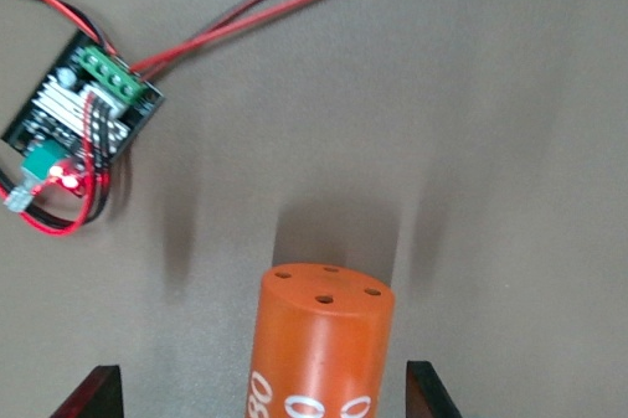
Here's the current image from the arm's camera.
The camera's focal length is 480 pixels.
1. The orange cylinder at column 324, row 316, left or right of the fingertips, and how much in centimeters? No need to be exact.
Right: 2 cm
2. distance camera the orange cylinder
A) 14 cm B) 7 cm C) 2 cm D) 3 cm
A) 14 cm
